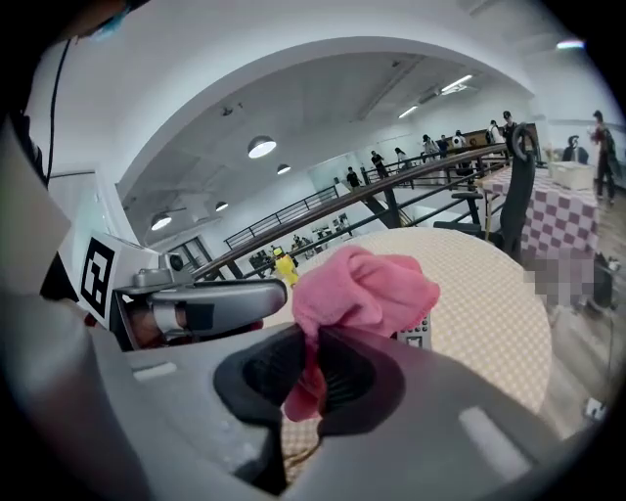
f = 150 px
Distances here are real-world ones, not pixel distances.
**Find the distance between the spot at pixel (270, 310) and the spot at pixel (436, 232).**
65.8 cm

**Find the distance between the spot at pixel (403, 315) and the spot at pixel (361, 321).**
3.4 cm

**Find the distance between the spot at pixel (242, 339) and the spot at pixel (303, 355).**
5.1 cm

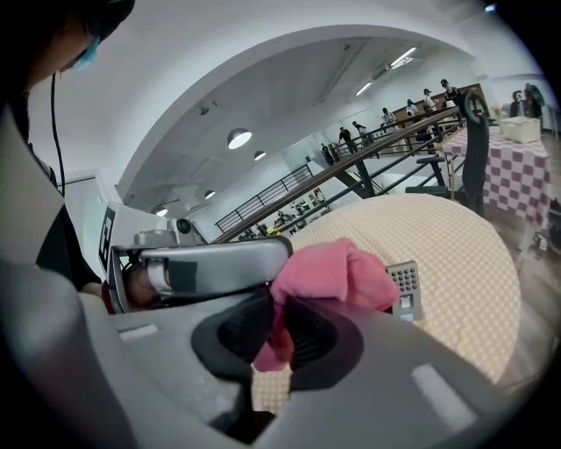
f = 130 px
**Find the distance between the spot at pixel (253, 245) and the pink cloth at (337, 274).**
6.0 cm

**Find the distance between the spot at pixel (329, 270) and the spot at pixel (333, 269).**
0.3 cm

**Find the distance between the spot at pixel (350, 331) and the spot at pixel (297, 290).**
4.6 cm

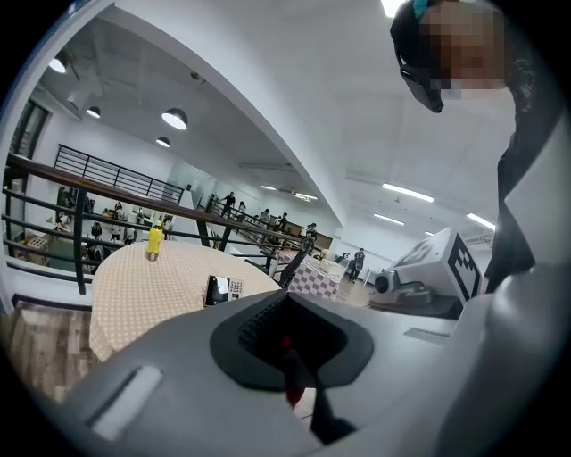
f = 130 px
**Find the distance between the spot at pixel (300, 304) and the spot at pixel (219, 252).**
81.9 cm

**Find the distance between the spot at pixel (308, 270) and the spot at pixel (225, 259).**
101.0 cm

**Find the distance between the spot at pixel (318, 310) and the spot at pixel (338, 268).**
157.6 cm

